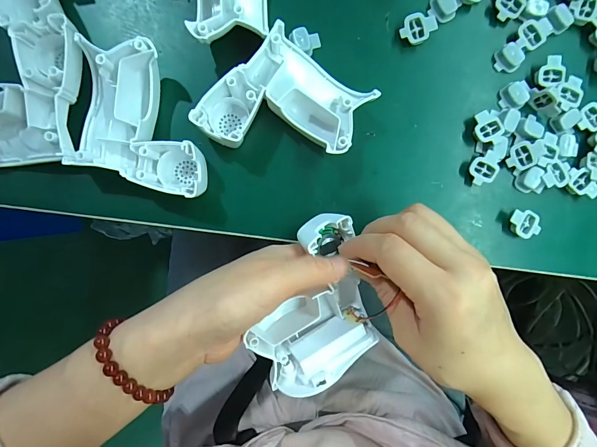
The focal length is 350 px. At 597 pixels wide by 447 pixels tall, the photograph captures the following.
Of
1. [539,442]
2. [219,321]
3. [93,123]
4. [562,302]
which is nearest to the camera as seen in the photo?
[219,321]

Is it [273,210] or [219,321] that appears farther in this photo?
[273,210]

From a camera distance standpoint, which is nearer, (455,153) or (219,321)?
(219,321)

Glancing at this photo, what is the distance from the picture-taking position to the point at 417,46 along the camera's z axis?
279mm

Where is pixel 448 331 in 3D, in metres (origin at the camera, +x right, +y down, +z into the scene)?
(0.085, 0.061, 0.196)

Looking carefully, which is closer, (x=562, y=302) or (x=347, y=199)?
(x=347, y=199)

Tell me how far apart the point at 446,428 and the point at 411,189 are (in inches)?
10.31

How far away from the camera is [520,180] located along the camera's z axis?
28.2 centimetres

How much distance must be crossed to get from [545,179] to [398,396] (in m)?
0.23

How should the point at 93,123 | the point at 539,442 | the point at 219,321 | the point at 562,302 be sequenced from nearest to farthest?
the point at 219,321 < the point at 539,442 < the point at 93,123 < the point at 562,302

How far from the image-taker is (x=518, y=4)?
27.2 cm

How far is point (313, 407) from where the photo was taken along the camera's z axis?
315 mm

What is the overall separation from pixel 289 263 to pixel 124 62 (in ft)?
0.59

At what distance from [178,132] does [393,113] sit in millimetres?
173

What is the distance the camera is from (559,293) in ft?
3.23

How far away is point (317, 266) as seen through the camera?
221mm

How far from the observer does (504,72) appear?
28.1 centimetres

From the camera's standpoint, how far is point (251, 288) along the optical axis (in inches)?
7.70

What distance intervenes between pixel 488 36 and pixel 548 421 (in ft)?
0.94

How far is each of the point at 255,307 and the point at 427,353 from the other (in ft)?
0.36

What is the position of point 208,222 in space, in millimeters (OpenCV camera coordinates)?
(-72, -1, 276)

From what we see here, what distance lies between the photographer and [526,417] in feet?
0.73

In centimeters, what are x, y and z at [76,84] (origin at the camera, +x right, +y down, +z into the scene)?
(-16.3, -10.2, 25.3)
